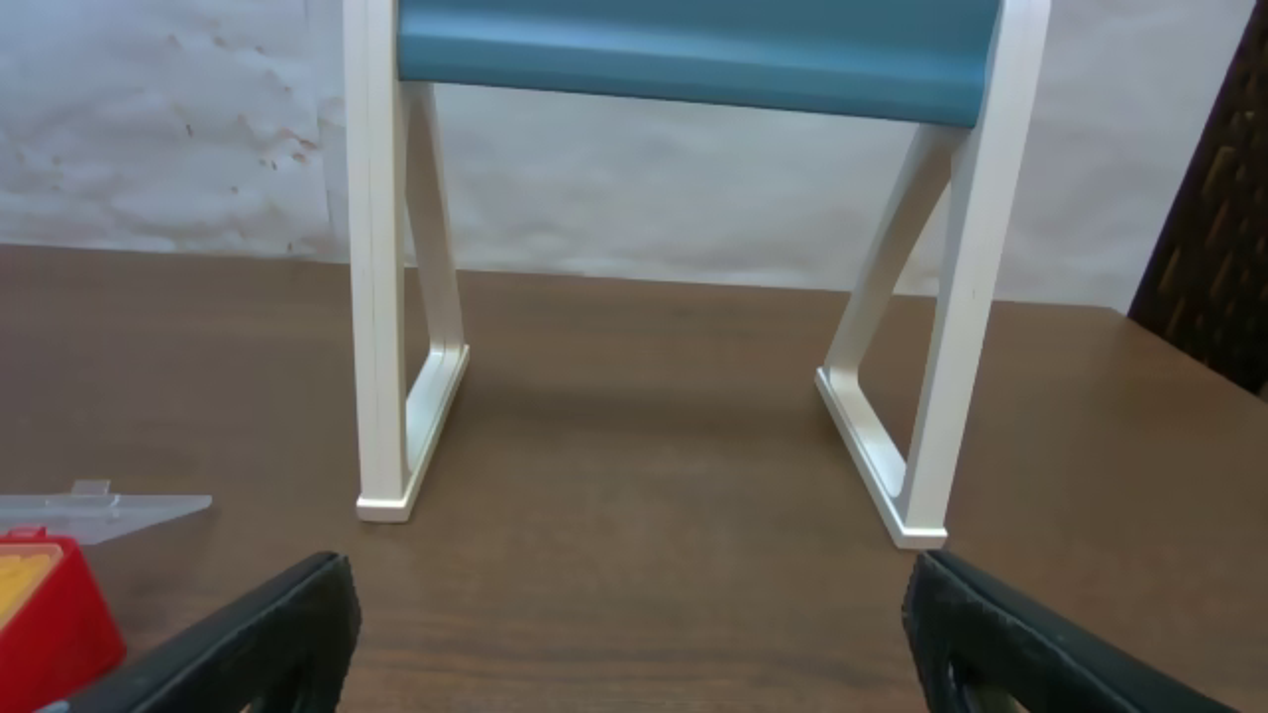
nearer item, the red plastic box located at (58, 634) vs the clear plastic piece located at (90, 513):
the red plastic box
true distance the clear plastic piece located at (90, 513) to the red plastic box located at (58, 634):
0.112 metres
